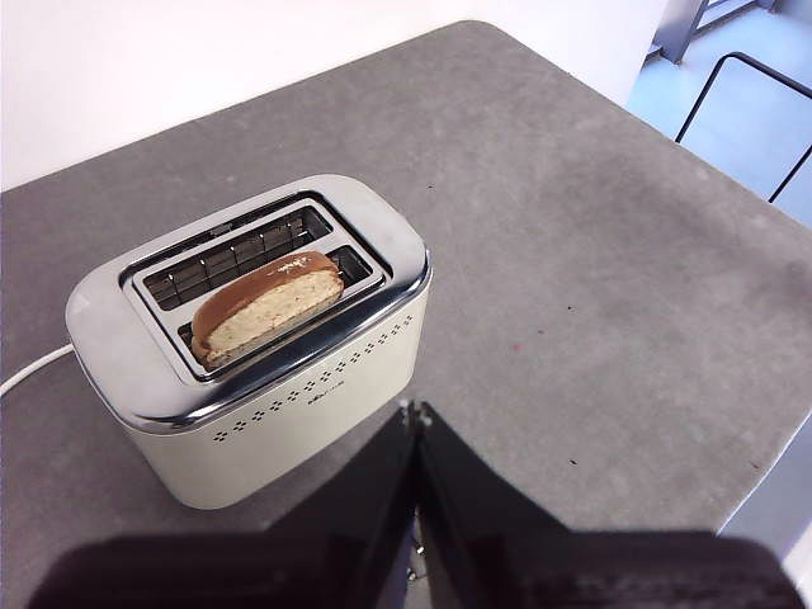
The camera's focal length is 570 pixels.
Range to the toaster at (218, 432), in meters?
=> The camera is 0.382 m from the toaster at (218, 432).
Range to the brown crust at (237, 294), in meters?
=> The camera is 0.356 m from the brown crust at (237, 294).
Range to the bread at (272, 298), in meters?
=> The camera is 0.363 m from the bread at (272, 298).
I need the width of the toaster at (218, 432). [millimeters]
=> About 255 mm across.
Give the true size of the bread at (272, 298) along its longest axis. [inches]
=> It's about 4.1 in long.
